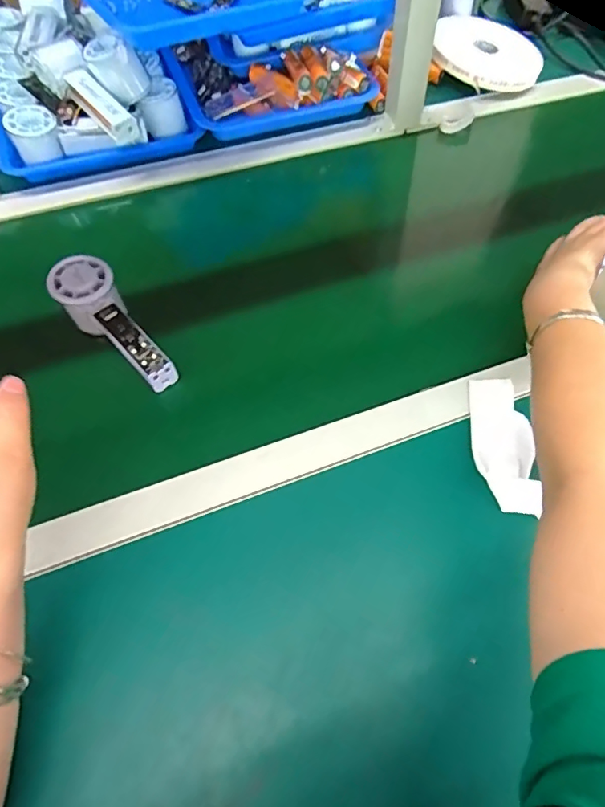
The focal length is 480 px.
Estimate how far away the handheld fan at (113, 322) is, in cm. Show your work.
Endpoints: (61, 260), (170, 388)
Real span ≈ 16.7 cm
Span in pixels = sqrt((170 - 61)^2 + (388 - 260)^2) = 168 px
Depth = focal length * real span / span in pixels = 480 * 16.7 / 168 = 47.7 cm
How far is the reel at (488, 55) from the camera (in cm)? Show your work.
Endpoints: (434, 35), (541, 73)
Real span ≈ 17.5 cm
Span in pixels = sqrt((541 - 434)^2 + (73 - 35)^2) = 114 px
Depth = focal length * real span / span in pixels = 480 * 17.5 / 114 = 73.7 cm
